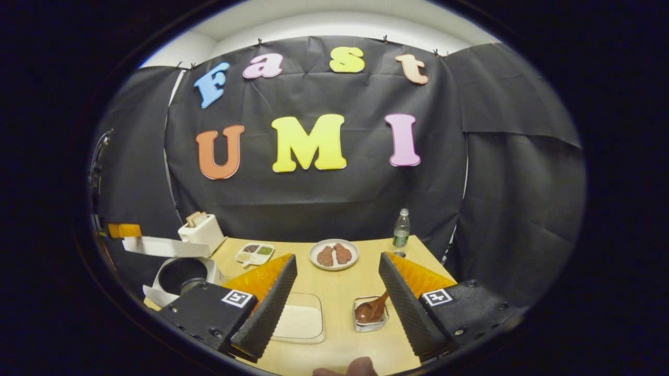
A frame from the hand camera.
the pale wooden bench at (335, 285) further from lens than point (388, 163)
=> No
Depth reading at the divided white seasoning tray at (255, 253)? Roughly is fine. Spell it out.
=> Sixty-two centimetres
What's the distance between the pale wooden bench at (335, 285) and point (265, 81)? Roughly is fine. Spell it out.
=> One hundred eleven centimetres
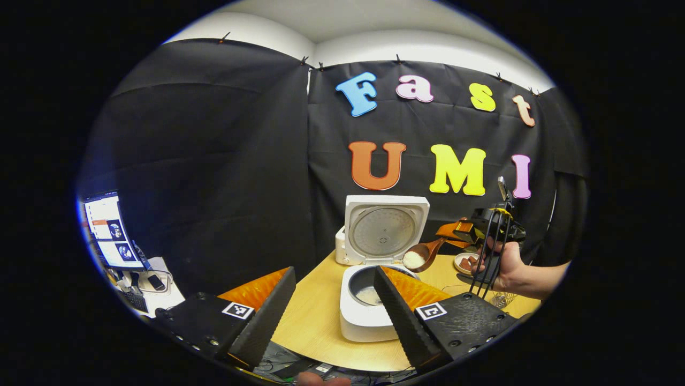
point (359, 318) further from lens than point (362, 97)
=> No
Depth reading at the inner pot at (368, 294)? Roughly is fine. Spell it out.
=> Forty-five centimetres
What's the distance between point (256, 249) and point (359, 318)? Roughly is fine. Spell it out.
=> Sixty-eight centimetres
